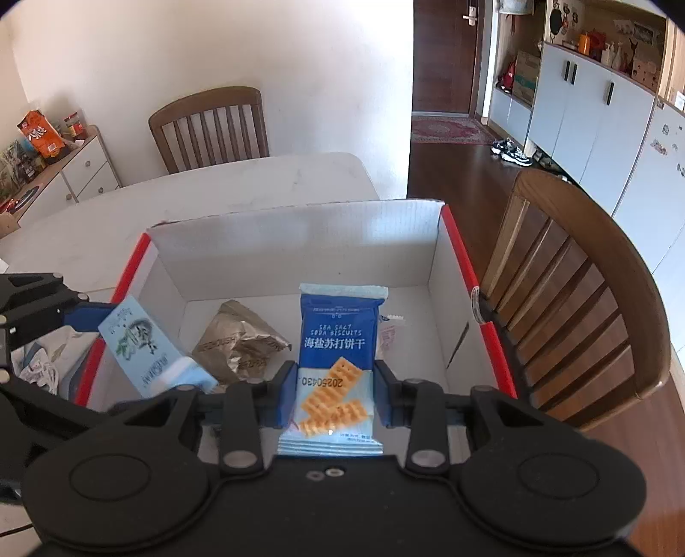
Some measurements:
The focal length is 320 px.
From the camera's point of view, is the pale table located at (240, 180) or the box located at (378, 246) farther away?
the pale table
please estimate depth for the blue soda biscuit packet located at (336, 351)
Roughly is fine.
~14 centimeters
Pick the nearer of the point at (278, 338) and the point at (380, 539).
the point at (380, 539)
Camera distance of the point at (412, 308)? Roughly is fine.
~32 centimeters
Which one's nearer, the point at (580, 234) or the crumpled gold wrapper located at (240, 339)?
the crumpled gold wrapper located at (240, 339)
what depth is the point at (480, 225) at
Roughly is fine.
~157 centimeters
